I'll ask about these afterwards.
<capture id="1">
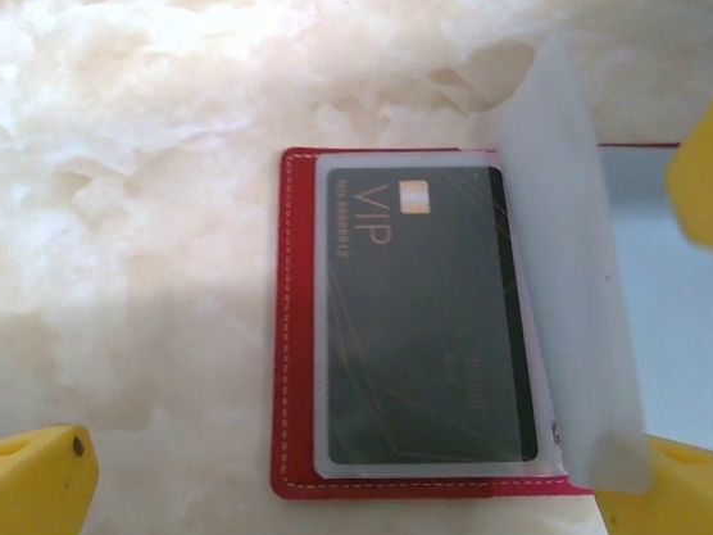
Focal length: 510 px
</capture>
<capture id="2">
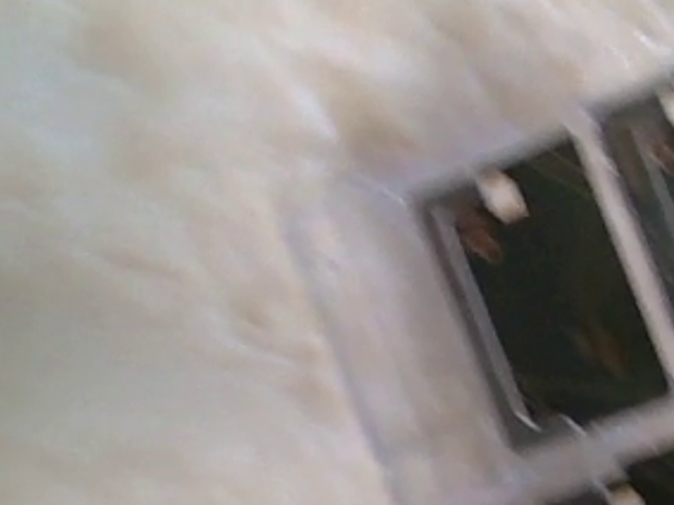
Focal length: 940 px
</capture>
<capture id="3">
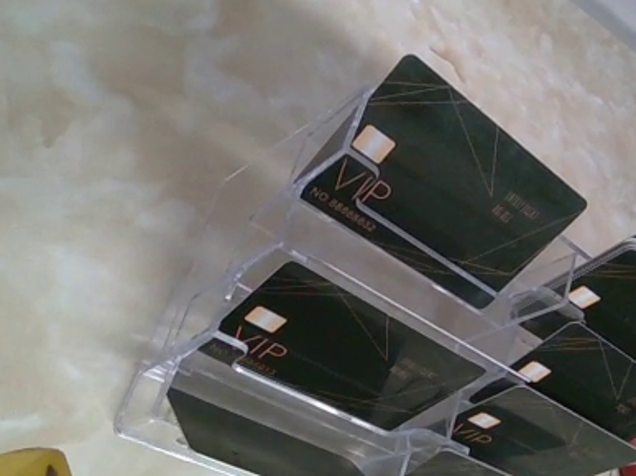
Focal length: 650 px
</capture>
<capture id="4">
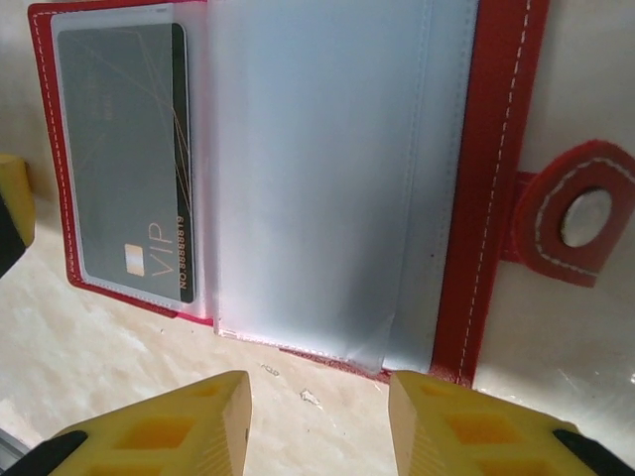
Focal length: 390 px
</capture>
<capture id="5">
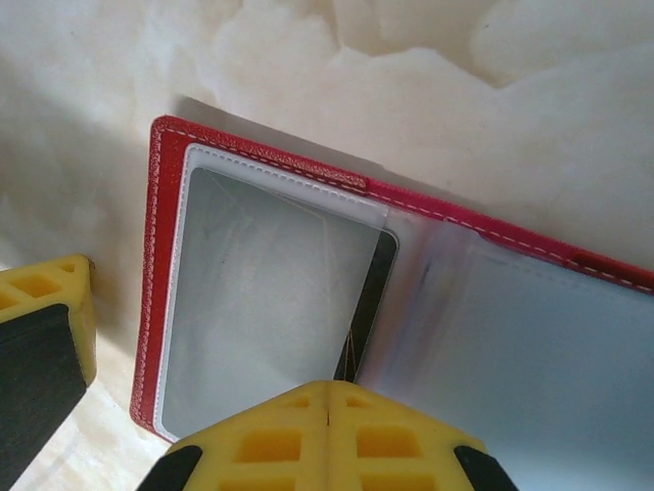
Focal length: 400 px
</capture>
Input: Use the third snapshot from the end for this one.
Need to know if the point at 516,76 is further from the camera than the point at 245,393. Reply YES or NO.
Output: YES
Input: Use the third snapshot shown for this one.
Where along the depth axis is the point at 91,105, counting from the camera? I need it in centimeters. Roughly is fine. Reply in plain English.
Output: 24 cm from the camera.
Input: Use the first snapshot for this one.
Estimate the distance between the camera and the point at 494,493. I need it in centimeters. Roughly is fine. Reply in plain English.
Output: Looks like 13 cm.
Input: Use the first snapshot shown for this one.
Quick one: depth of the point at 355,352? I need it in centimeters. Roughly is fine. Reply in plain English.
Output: Its depth is about 14 cm.
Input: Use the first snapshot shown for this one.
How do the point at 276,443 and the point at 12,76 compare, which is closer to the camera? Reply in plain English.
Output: The point at 276,443 is closest.
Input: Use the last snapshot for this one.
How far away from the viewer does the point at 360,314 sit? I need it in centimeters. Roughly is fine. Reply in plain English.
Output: Around 10 cm.
